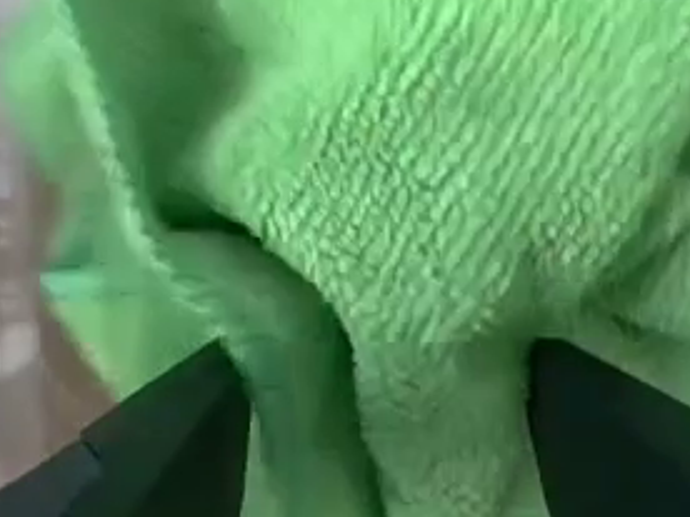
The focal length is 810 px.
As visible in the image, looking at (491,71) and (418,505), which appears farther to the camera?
(418,505)

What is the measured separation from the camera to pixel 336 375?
0.339 ft

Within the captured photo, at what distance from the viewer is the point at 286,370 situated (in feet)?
0.324

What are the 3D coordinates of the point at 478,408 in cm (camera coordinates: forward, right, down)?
(10.4, 1.7, 1.9)

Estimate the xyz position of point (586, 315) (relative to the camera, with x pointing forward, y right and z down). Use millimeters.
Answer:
(107, 32, 7)

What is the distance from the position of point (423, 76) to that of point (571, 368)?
3.8cm

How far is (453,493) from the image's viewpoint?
0.110 m

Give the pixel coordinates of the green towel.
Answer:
(523,108)

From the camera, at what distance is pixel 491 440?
0.107 metres

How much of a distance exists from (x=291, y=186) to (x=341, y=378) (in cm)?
2.6

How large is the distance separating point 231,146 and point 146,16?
0.028 metres

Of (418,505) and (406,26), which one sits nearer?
(406,26)

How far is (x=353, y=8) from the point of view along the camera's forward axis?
9.2cm

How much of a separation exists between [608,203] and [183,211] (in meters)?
0.053

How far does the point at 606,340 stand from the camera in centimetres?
11.1

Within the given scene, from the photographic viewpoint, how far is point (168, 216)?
108mm

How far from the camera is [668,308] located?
10.8 centimetres
